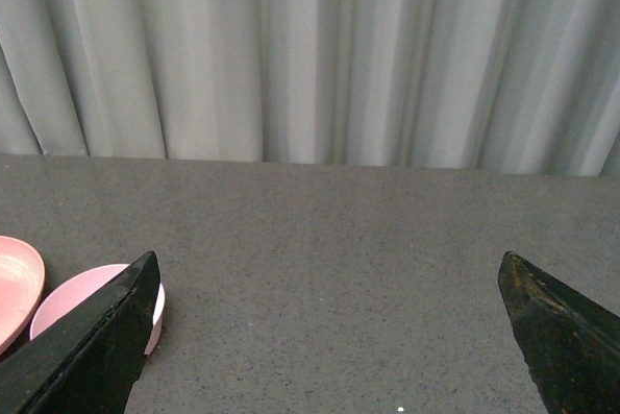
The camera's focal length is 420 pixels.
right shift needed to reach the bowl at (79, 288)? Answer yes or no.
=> No
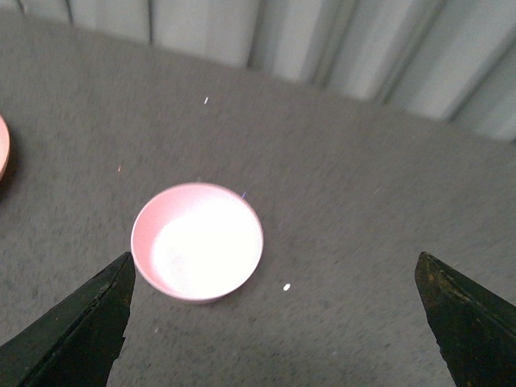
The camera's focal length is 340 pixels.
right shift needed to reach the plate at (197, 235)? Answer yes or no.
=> No
